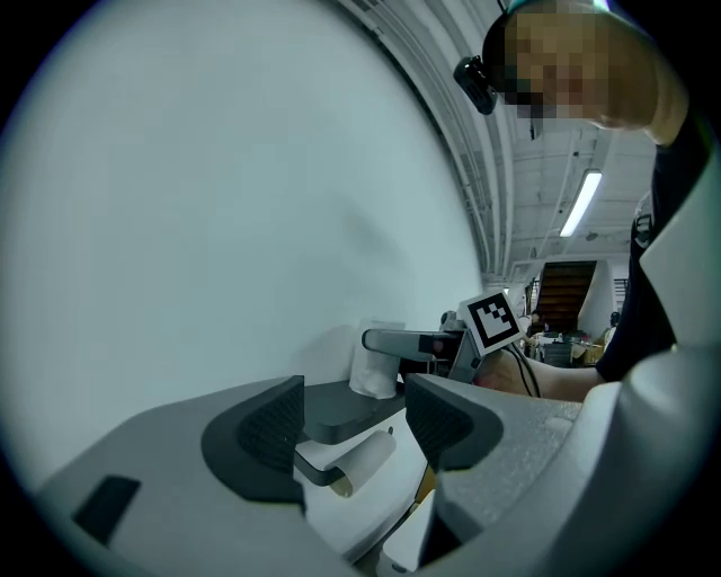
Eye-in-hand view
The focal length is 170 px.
Q: please estimate depth for the spot at (x=258, y=369)
(in mm)
A: 158 mm
Q: Camera-to-spot at (x=411, y=417) range (mm)?
A: 85 mm
Q: Would you say the spot at (x=344, y=232) lies more than 400 mm from where the camera is? Yes or no?
A: no
Q: Check if the spot at (x=312, y=166) is closer to camera than the spot at (x=437, y=169). Yes or no?
A: yes
Q: Give me the direct distance from the spot at (x=437, y=169) to the spot at (x=258, y=369). (in mm)
A: 1187 mm
Q: What depth does the camera see the spot at (x=464, y=233) at (mm)?
A: 1415 mm
Q: How much is the distance from the spot at (x=411, y=417) to the spot at (x=344, y=232) (mm)?
A: 249 mm
